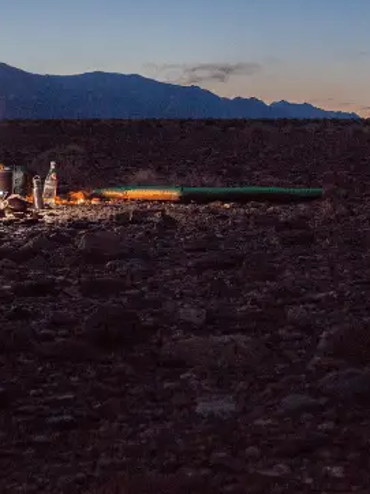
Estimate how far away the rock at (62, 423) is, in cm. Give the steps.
Endpoints: (45, 422), (79, 422)
True span: about 15.7 cm
Span in pixels = 79 - 45 = 34 px
Focal length: about 770 px
Distance = focal length * true span / span in pixels = 770 * 15.7 / 34 = 355.6 cm
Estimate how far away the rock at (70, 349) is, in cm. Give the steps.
Endpoints: (36, 351), (96, 351)
True span: about 35.6 cm
Span in pixels = 96 - 36 = 60 px
Distance = focal length * true span / span in pixels = 770 * 35.6 / 60 = 456.9 cm
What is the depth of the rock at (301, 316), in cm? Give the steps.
Endpoints: (285, 314), (316, 315)
True span: about 21.9 cm
Span in pixels = sqrt((316 - 285)^2 + (315 - 314)^2) = 31 px
Distance = focal length * true span / span in pixels = 770 * 21.9 / 31 = 544.0 cm
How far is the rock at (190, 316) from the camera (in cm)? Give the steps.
Endpoints: (177, 312), (206, 319)
True span: about 21.0 cm
Span in pixels = sqrt((206 - 177)^2 + (319 - 312)^2) = 30 px
Distance = focal length * true span / span in pixels = 770 * 21.0 / 30 = 539.0 cm
